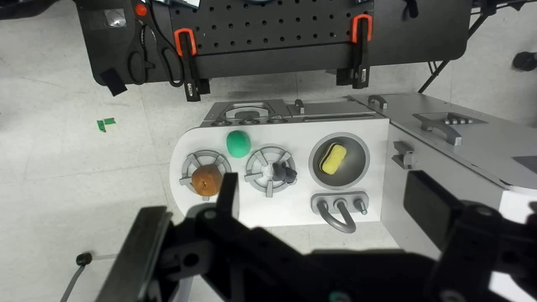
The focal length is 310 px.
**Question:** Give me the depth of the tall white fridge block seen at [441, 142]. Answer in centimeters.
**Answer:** 63.2 cm

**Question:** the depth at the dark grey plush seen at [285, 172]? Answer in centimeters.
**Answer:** 82.0 cm

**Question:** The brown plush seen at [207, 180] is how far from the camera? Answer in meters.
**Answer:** 0.779 m

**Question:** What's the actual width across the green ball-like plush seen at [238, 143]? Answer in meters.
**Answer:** 0.061 m

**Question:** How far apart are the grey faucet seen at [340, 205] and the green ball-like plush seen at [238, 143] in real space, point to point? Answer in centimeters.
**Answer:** 32.3 cm

